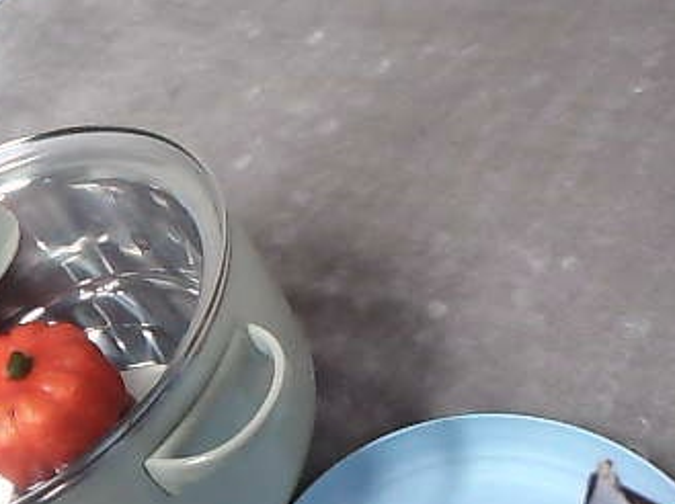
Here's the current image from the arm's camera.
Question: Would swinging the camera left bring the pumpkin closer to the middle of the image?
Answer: yes

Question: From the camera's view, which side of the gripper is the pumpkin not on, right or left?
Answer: right

